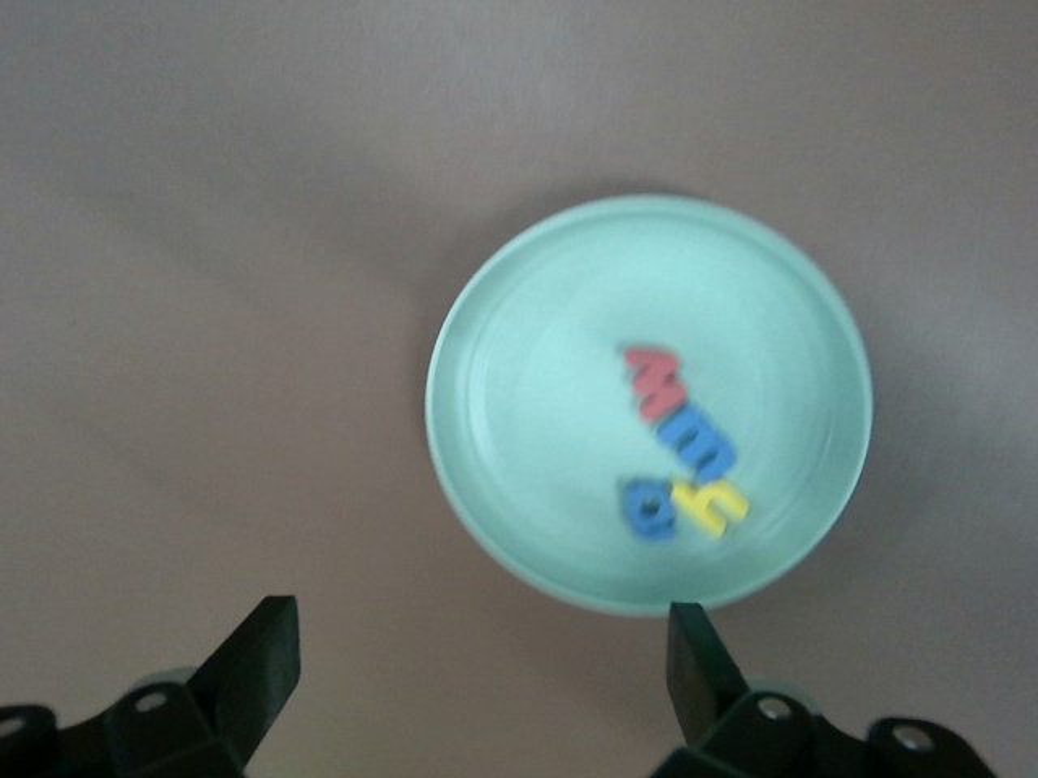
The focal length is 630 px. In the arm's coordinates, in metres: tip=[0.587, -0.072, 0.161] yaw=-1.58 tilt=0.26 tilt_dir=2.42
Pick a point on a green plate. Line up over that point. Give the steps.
Green plate: pixel (539, 433)
Spot straight below the gripper: (558, 428)
Offset right in the image ≈ -0.010 m
Offset up in the image ≈ -0.003 m
Image right, in the arm's axes = (cos(yaw), sin(yaw)) = (cos(-1.58), sin(-1.58)) = (-0.009, -1.000)
Image up, in the arm's axes = (-sin(yaw), cos(yaw)) = (1.000, -0.009)
Move = offset right × image right + offset up × image up = -0.010 × (-0.009, -1.000) + (-0.003) × (1.000, -0.009) = (-0.003, 0.010) m
New position = tip + move = (0.587, -0.072) + (-0.003, 0.010) = (0.584, -0.062) m
Length of the move = √((-0.003)² + 0.010²) = 0.010 m
Lined up to begin with (within 0.02 m)? 0.010 < 0.02, so yes
